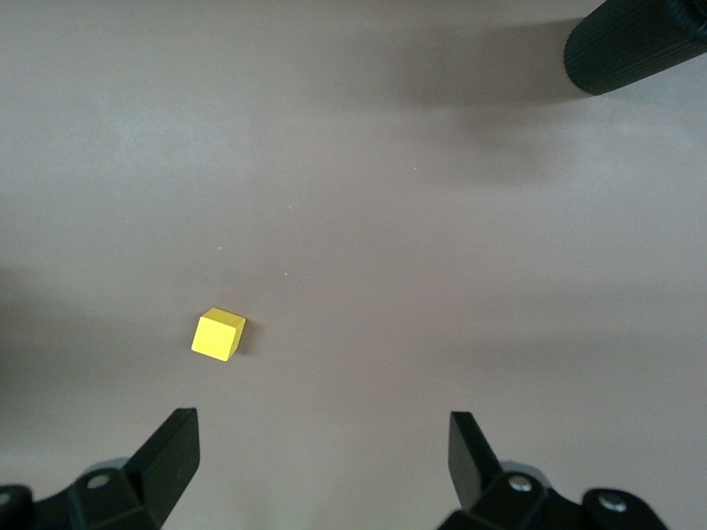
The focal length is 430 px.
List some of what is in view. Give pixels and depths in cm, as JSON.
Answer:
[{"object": "black cylinder", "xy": [635, 45], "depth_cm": 40.7}, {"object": "yellow block", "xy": [218, 335], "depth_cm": 55.4}]

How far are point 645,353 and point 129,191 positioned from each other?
75.3 cm

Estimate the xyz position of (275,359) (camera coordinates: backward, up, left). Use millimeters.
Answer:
(-612, -133, 115)

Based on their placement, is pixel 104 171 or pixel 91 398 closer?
pixel 104 171

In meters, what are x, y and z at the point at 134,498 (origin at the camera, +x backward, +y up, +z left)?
(-0.108, -0.059, 0.057)

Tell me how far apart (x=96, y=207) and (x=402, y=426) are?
53.0cm

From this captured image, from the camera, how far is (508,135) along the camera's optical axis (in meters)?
0.55

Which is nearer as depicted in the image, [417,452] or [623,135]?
[623,135]

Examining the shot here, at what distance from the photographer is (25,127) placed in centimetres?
56.0

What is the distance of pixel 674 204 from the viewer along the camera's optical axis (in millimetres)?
567

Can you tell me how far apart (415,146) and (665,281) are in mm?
393

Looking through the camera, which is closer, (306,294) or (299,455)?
(306,294)

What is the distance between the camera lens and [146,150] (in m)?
0.56

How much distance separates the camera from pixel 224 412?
2.059ft

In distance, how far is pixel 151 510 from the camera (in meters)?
0.12

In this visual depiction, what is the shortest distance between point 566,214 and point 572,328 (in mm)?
161

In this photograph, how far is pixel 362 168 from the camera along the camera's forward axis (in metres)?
0.56

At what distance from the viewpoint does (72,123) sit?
55.8 cm
